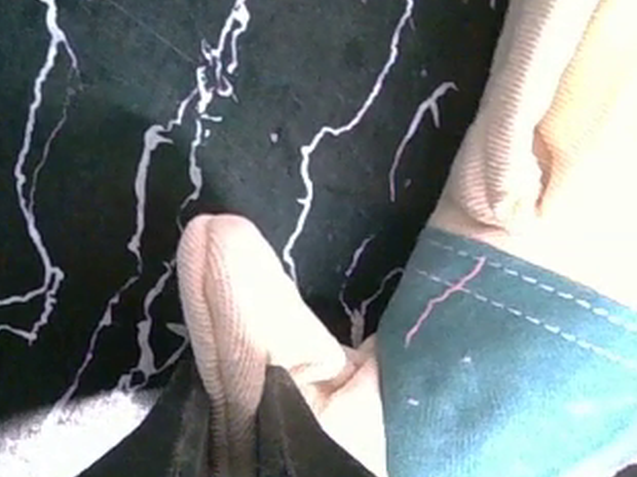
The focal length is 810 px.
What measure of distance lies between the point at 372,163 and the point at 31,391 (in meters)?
0.080

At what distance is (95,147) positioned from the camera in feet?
0.422

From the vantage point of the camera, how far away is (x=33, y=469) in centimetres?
13.7

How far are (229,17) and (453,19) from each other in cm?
5.4

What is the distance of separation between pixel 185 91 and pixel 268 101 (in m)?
0.017

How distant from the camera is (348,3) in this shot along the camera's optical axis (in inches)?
5.99

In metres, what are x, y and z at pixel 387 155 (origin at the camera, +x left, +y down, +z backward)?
(-0.014, -0.017, -0.169)

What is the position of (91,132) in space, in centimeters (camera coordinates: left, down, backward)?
(3.6, -1.7, -12.7)

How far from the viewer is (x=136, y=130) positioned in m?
0.132

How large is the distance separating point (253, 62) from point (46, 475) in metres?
0.083

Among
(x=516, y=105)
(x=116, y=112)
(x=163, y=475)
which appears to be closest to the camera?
(x=163, y=475)

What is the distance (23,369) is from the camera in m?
0.131

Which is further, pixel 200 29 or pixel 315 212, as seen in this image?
pixel 315 212

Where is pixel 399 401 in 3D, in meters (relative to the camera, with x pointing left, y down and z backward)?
(-0.016, 0.033, -0.163)

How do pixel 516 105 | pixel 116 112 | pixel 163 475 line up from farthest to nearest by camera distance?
pixel 516 105, pixel 116 112, pixel 163 475

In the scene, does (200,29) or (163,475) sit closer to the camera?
(163,475)

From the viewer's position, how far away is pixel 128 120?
0.429ft

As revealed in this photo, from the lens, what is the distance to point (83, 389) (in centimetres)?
13.9

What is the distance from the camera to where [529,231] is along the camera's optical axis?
0.535ft

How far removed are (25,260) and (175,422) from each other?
39 mm

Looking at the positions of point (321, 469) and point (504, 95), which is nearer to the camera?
point (321, 469)

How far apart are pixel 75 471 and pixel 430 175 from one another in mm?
96

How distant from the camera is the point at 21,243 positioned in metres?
0.125
